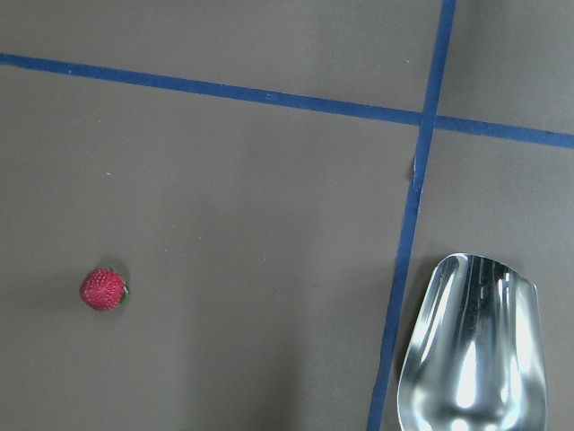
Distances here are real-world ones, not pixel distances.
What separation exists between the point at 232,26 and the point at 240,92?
0.052 m

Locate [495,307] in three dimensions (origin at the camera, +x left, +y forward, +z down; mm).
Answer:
(-148, 295, 66)

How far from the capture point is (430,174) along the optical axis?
0.312m

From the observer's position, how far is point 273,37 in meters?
0.322

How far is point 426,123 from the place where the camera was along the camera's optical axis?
1.024 ft

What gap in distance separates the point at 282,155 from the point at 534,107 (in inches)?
7.47

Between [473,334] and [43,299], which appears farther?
[43,299]

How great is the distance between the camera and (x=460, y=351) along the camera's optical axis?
0.295m

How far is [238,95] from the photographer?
12.79 inches

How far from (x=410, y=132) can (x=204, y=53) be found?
17.1 cm

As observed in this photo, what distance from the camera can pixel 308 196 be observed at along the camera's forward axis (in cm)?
32.1

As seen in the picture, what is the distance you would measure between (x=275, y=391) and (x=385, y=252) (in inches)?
5.43

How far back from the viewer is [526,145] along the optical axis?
0.306 metres

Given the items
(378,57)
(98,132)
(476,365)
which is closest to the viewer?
(476,365)

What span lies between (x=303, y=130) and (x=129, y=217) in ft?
0.510

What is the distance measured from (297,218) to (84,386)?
222 mm

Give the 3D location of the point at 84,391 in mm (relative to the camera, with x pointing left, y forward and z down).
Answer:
(166, 338, 145)

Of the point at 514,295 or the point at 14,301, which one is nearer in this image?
the point at 514,295

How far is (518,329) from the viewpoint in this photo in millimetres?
292

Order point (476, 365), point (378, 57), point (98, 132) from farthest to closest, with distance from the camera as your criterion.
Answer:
point (98, 132), point (378, 57), point (476, 365)

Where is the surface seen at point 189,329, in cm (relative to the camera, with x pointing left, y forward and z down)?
(7.8, 33.0, 9.2)

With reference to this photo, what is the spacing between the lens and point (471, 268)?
0.302 meters
